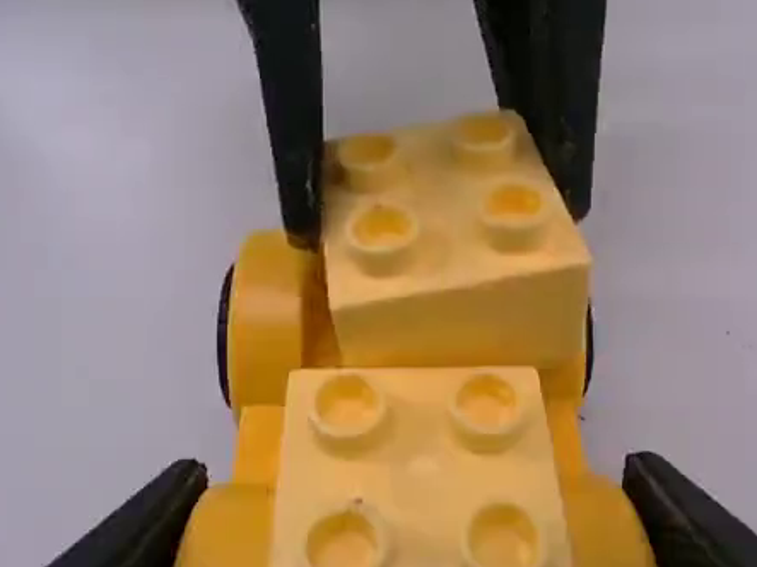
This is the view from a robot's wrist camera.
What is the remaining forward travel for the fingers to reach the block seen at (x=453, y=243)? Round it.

1 cm.

